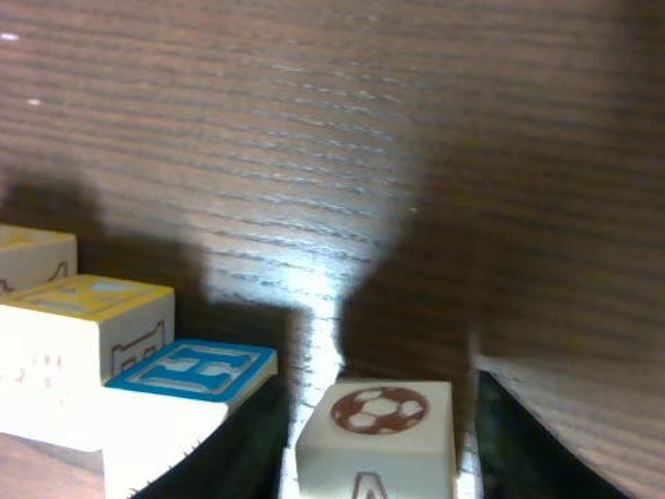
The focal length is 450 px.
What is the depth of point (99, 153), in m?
0.12
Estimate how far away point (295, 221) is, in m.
0.11
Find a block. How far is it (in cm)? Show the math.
Position in the image: (374, 444)
Opposite edges: (298, 440), (452, 440)
Apparent size = 452 - 298 = 154 px
Actual size ≈ 2.7 cm
Depth = focal length * actual size / apparent size = 450 * 2.7 / 154 = 7.9 cm
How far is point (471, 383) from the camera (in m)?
0.11
